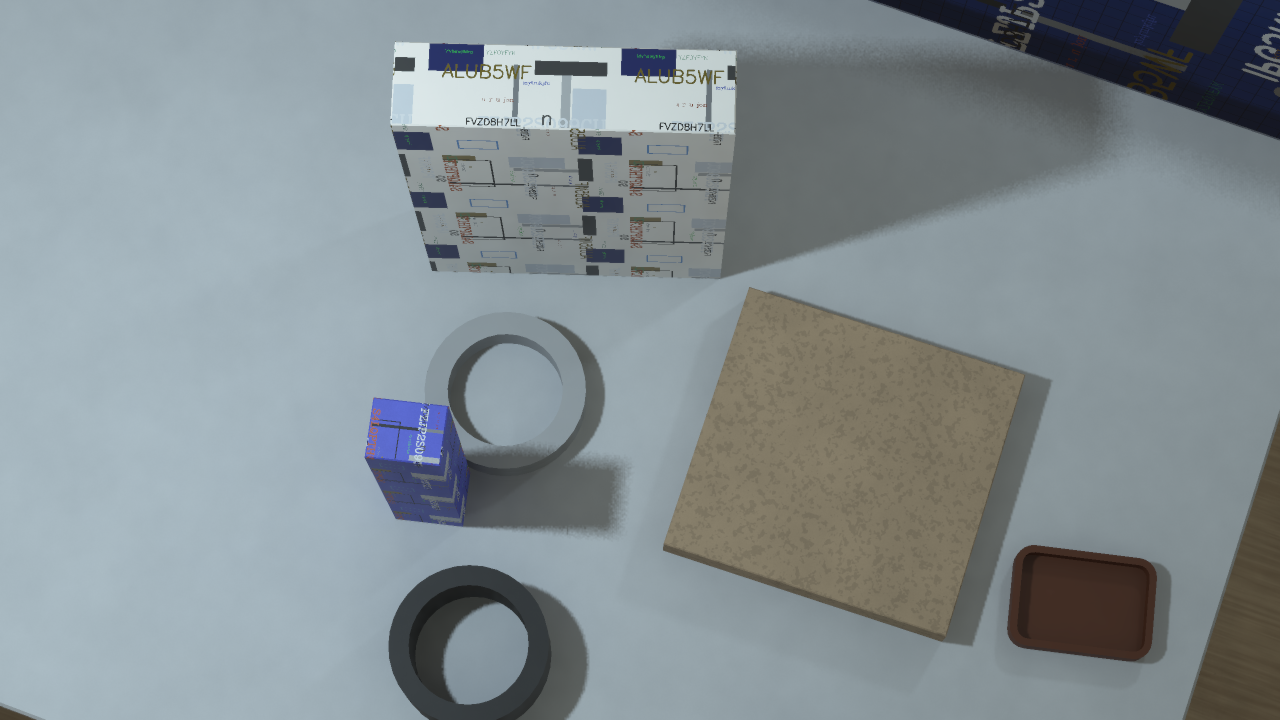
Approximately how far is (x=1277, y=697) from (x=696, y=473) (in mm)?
928

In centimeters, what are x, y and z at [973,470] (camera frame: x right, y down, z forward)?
(21.8, 7.2, 164.4)

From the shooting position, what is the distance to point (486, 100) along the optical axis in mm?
1424

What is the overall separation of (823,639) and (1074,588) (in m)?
0.168

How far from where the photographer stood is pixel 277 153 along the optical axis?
5.662ft

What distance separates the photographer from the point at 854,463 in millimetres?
1645

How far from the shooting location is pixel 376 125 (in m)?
1.731

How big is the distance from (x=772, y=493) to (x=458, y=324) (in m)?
0.243

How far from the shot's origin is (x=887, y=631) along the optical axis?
1644 millimetres

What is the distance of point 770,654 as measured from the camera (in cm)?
164.0

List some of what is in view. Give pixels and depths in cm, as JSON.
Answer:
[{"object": "tray", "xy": [1082, 603], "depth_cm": 164.5}]

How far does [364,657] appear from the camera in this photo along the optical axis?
1640 mm

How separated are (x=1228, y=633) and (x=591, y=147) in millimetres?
1145

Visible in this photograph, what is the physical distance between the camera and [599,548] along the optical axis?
5.438ft

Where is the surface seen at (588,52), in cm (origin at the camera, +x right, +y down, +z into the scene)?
(-2.9, -17.5, 143.1)

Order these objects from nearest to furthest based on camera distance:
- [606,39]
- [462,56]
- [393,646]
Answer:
[462,56]
[393,646]
[606,39]

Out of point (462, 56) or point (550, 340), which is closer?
point (462, 56)
